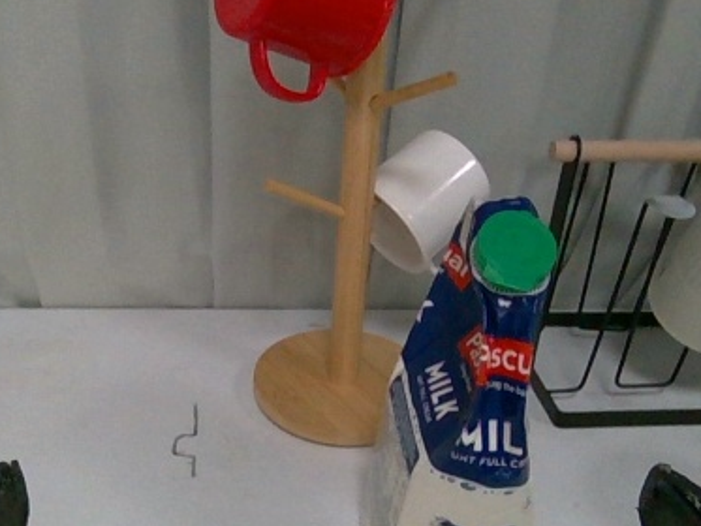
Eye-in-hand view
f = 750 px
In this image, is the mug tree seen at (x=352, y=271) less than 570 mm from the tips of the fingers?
Yes.

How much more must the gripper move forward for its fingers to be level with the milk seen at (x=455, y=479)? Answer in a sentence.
Along where the gripper points, the separation between its tips and the milk seen at (x=455, y=479) is 15.3 cm.

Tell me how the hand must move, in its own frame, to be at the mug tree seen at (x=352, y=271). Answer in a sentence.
In gripper coordinates, the offset from the fingertips to the mug tree seen at (x=352, y=271) is 5.6 cm to the right, 14.5 cm down and 34.6 cm forward.

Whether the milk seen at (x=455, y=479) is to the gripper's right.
Yes.

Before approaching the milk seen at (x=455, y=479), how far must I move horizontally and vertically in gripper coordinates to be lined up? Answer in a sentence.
To center the milk seen at (x=455, y=479) on the tool axis, the gripper moves 7.5 cm to the right and 14.3 cm down.

